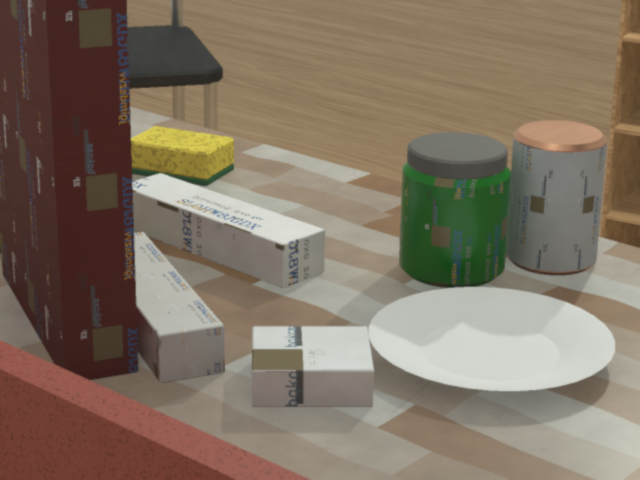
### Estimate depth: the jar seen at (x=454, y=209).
About 44.4 inches.

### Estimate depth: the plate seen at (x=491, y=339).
About 41.8 inches.

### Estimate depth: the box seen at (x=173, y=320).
About 39.6 inches.

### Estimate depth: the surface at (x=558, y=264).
About 46.3 inches.

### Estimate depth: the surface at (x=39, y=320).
About 41.3 inches.

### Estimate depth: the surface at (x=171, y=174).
About 54.6 inches.

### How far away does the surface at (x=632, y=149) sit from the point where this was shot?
About 104.8 inches.

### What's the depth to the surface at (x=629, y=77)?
About 100.9 inches.

